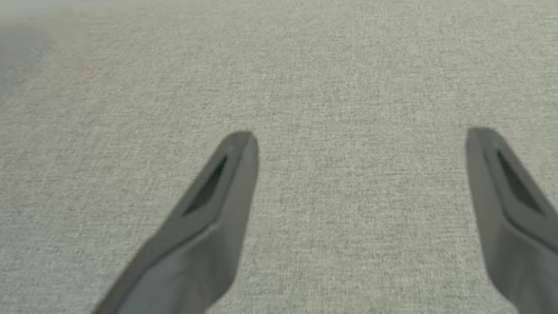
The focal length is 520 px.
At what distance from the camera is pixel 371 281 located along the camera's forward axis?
0.674 feet

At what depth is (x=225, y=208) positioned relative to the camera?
89 mm

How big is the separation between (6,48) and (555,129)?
36.8cm

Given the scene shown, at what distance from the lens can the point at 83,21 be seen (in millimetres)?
415

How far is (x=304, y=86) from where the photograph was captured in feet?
0.98

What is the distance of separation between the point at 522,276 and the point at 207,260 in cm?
4.9

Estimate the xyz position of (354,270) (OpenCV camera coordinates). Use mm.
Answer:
(31, 45, 210)

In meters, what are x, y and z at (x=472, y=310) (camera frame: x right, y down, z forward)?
(0.071, 0.057, 0.191)

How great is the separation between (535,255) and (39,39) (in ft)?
1.30

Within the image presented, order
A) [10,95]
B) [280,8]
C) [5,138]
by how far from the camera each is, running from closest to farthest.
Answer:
[5,138] < [10,95] < [280,8]

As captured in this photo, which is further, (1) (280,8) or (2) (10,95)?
(1) (280,8)

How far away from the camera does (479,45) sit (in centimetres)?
30.7

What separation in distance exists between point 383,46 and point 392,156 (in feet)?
0.33

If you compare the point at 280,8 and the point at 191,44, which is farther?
the point at 280,8

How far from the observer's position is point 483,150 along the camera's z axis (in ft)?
0.31

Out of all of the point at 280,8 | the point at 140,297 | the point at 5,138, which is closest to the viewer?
the point at 140,297

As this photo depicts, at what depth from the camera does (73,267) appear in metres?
0.23

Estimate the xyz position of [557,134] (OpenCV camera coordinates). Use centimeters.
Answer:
(13.7, -1.0, 24.3)

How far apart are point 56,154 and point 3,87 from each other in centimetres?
9.2

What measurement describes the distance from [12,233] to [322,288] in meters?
0.14

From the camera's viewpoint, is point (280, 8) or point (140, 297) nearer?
point (140, 297)

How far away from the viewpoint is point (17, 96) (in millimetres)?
335

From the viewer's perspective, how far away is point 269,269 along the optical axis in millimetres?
217
